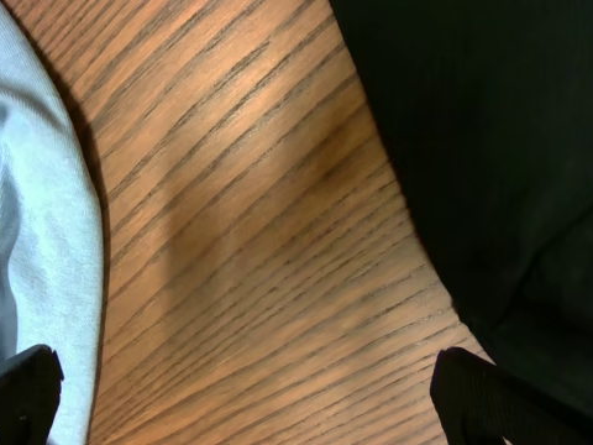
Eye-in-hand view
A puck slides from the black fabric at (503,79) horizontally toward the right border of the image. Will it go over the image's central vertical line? No
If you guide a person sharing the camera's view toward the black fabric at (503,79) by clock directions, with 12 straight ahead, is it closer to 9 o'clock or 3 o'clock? 3 o'clock
